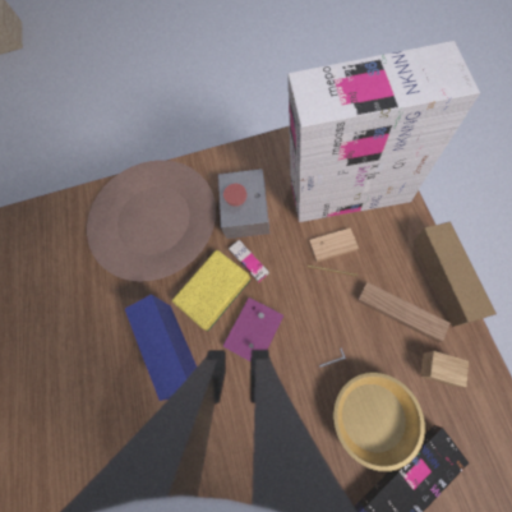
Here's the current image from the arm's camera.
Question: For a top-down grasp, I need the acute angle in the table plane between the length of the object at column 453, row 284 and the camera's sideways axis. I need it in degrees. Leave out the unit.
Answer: 76

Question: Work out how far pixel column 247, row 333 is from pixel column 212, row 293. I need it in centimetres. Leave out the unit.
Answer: 7.1

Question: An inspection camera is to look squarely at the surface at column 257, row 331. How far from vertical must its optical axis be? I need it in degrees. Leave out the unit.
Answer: 0

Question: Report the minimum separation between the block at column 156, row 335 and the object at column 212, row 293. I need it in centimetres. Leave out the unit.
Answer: 0.9

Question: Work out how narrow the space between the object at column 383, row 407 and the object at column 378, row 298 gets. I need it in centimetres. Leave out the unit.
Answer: 7.2

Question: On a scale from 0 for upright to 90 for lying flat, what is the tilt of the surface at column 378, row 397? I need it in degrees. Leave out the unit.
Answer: 90

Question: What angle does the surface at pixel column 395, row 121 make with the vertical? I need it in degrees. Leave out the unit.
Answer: 0

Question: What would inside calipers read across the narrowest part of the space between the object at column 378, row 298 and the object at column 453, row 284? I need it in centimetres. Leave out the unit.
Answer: 0.7

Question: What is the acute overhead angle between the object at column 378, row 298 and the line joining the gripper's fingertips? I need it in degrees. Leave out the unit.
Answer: 31

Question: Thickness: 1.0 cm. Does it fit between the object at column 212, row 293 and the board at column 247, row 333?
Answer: Yes

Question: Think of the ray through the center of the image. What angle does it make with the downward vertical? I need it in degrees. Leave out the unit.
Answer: 19

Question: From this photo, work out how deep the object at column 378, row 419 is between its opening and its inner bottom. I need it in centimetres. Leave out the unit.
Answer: 3.0

